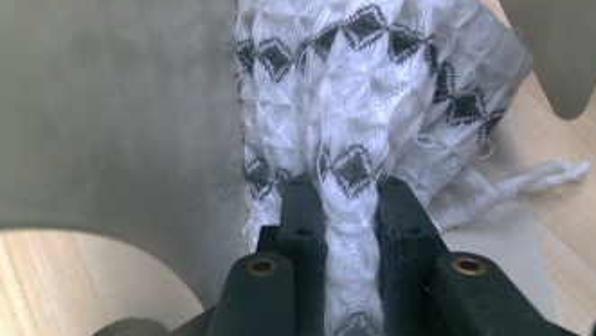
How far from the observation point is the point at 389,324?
7.1 centimetres

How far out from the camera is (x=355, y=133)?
0.084m

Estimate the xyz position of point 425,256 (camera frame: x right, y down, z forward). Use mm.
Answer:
(23, 16, 70)

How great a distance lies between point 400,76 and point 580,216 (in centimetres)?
8.0

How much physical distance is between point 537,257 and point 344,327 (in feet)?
0.244

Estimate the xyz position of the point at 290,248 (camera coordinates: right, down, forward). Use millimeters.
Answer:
(-1, 15, 72)

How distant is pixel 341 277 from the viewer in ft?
0.246

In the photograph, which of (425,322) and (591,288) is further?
(591,288)

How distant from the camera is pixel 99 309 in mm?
123

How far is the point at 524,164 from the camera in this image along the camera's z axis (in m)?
0.127

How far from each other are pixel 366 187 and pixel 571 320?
0.075 m

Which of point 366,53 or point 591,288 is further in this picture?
point 591,288

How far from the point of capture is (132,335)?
56mm

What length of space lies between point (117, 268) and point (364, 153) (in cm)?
9.4

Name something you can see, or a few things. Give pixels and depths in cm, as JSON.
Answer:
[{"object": "folded white cloth", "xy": [361, 76], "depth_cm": 8.5}]

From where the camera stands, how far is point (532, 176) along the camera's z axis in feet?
0.405

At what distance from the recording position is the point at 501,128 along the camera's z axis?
0.439ft

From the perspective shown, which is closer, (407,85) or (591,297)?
(407,85)
